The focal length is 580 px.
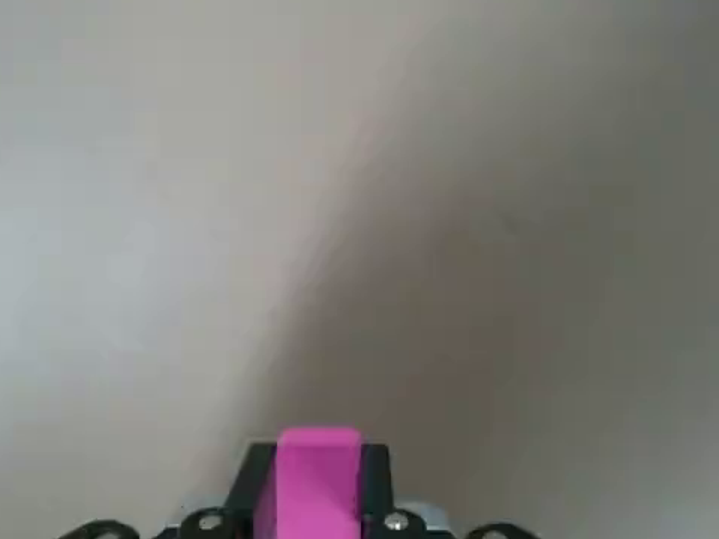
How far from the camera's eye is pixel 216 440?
30.6cm

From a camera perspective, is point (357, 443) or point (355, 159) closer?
point (357, 443)

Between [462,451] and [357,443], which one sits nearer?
[357,443]

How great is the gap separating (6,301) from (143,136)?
11.2cm

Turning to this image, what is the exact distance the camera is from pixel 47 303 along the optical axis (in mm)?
299

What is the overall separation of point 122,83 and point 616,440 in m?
0.320

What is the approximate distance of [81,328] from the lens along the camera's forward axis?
0.984ft

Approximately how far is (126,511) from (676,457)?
0.984 ft

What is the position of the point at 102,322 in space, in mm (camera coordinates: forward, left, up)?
(300, 134, -28)

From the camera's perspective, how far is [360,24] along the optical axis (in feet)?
0.962

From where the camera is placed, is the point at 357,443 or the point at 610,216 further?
the point at 610,216

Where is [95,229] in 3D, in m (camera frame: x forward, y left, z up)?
(0.297, 0.136, 0.020)

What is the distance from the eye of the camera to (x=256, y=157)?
0.297 metres

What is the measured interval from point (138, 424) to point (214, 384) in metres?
0.047

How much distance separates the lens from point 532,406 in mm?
310

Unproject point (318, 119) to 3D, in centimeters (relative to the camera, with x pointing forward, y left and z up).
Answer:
(29.6, 2.1, 7.6)

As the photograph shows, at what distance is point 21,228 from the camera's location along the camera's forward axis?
29.6 centimetres

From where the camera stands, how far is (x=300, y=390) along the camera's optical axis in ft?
1.002

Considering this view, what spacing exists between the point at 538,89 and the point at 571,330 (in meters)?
0.126

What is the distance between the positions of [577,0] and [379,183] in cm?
13.5

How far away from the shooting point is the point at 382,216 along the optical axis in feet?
0.985
